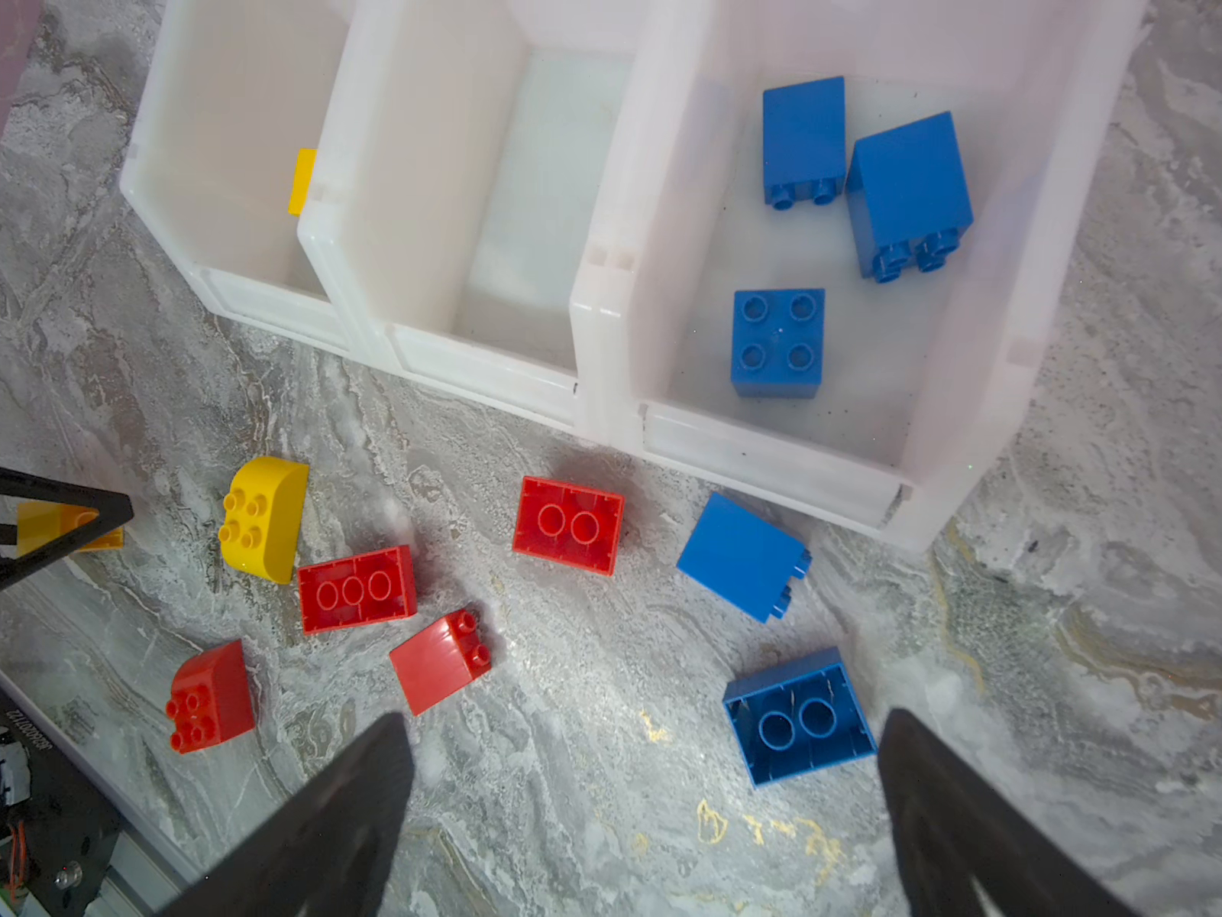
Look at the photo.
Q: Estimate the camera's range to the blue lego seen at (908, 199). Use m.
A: 0.180 m
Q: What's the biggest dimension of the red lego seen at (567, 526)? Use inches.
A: 1.9 in
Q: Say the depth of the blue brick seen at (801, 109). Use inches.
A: 8.1 in
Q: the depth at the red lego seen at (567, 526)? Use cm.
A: 22.5 cm
